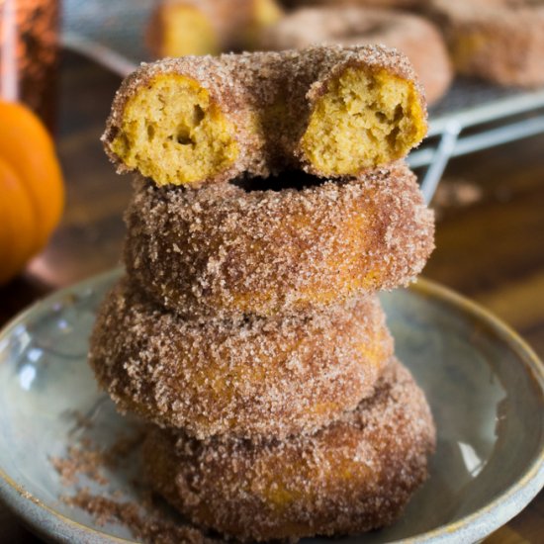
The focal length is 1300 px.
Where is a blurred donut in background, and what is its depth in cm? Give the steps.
Pixel: (368, 32)
Edges: (269, 26), (447, 55)
Apparent size = √((447 - 269)² + (55 - 26)²) = 180 px
Actual size ≈ 7.7 cm
Depth = focal length · actual size / apparent size = 1300 · 7.7 / 180 = 55.6 cm
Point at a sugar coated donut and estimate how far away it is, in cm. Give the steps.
Pixel: (266, 114)
Edges: (106, 129), (423, 102)
Apparent size = √((423 - 106)² + (129 - 102)²) = 318 px
Actual size ≈ 7.1 cm
Depth = focal length · actual size / apparent size = 1300 · 7.1 / 318 = 29.0 cm
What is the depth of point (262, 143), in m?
0.301
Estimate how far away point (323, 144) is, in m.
0.287
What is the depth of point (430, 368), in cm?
36.5
